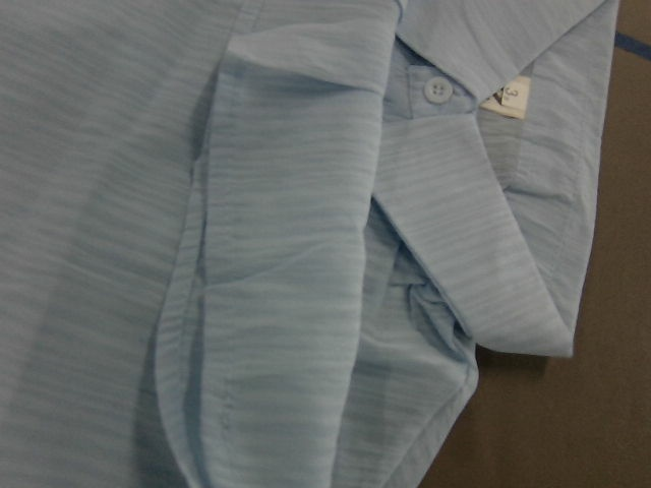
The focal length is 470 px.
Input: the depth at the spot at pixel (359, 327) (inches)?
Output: ~6.6in
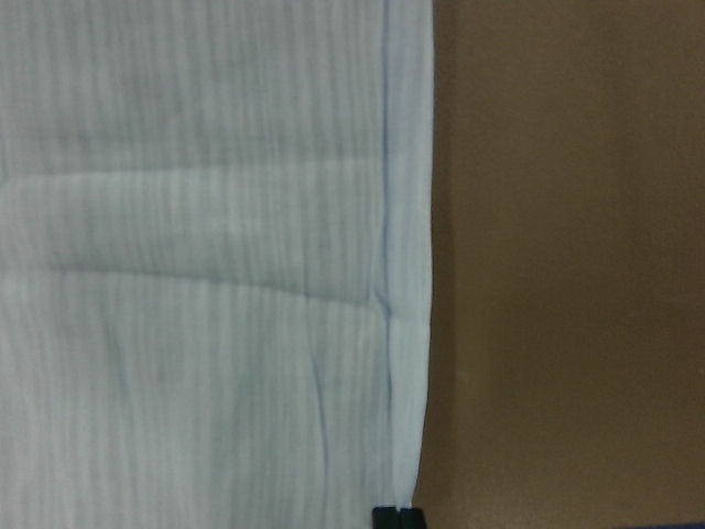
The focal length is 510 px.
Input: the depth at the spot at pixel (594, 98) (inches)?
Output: ~5.9in
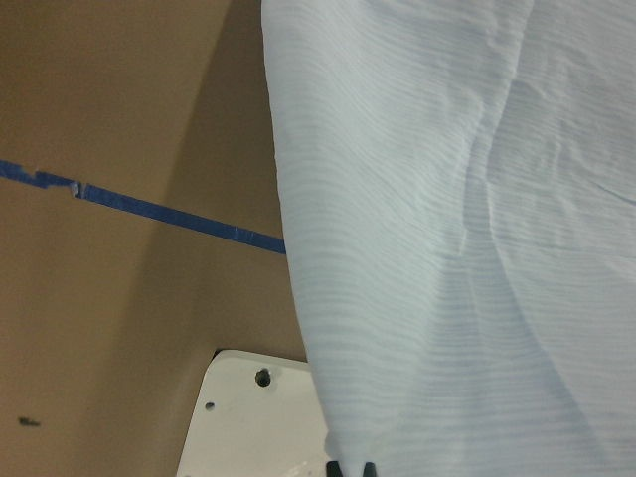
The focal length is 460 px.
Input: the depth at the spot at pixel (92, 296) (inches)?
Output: ~11.6in
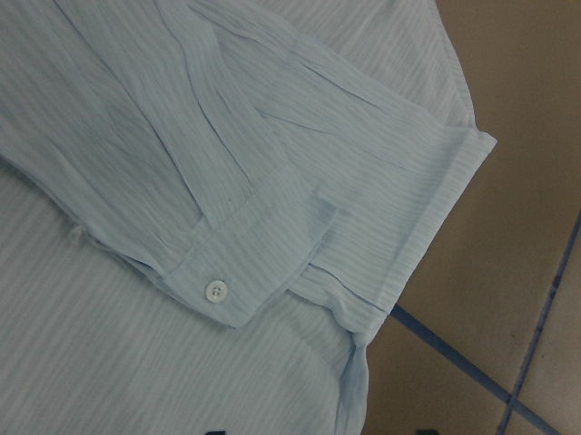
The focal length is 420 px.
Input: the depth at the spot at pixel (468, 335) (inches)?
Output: ~14.1in
